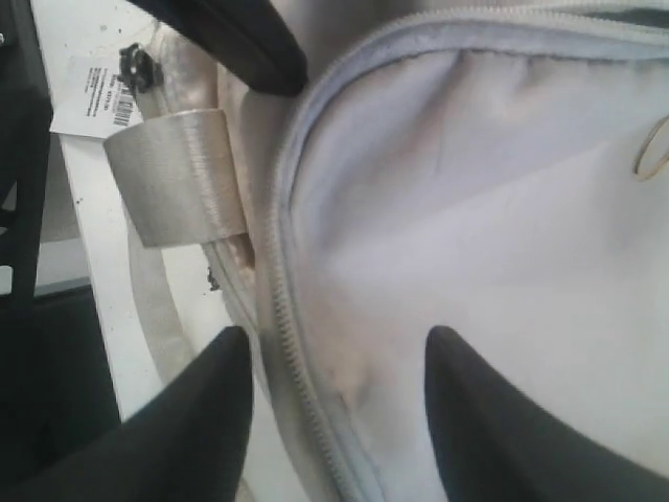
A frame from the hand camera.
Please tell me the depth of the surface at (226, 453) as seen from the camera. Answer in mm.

93

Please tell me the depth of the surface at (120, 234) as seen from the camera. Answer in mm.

285

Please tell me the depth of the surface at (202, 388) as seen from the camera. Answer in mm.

88

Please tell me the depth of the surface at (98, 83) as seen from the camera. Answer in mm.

297

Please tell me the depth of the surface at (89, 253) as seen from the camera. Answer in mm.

283

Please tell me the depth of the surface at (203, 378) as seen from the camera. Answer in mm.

91

